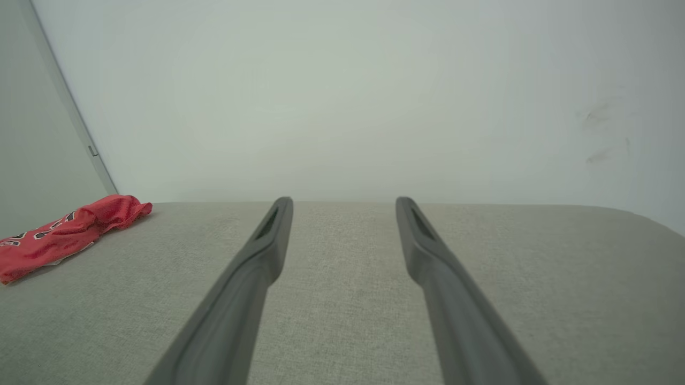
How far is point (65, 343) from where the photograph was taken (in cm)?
25.5

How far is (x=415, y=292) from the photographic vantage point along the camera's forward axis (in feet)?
0.887

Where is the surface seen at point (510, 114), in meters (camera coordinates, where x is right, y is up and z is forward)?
(0.356, 0.160, 0.542)

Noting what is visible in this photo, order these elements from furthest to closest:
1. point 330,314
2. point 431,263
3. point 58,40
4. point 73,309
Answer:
point 58,40 → point 73,309 → point 330,314 → point 431,263

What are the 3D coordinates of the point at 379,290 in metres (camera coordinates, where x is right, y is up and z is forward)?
(0.040, -0.107, 0.278)

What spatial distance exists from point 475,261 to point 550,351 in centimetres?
11.1

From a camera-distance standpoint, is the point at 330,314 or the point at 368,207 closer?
the point at 330,314

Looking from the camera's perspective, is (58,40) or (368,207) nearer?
(368,207)

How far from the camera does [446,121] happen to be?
0.577 m

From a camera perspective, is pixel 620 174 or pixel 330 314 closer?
pixel 330 314

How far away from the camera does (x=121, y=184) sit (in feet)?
2.951

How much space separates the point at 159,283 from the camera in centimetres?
32.2

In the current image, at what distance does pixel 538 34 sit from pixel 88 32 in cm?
111.0

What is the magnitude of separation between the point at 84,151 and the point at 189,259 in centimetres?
80.8

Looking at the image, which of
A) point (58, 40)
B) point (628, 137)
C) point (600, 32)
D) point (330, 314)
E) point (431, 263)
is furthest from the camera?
point (58, 40)

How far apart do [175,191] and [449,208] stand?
0.839 metres

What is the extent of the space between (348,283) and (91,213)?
0.479 meters

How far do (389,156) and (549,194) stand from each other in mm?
378

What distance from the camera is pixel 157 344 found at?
0.805 ft

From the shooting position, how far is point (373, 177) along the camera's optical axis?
668 millimetres

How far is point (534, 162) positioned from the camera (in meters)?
0.569

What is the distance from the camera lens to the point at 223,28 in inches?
23.82

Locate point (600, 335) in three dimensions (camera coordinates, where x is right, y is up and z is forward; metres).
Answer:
(0.223, -0.126, 0.211)
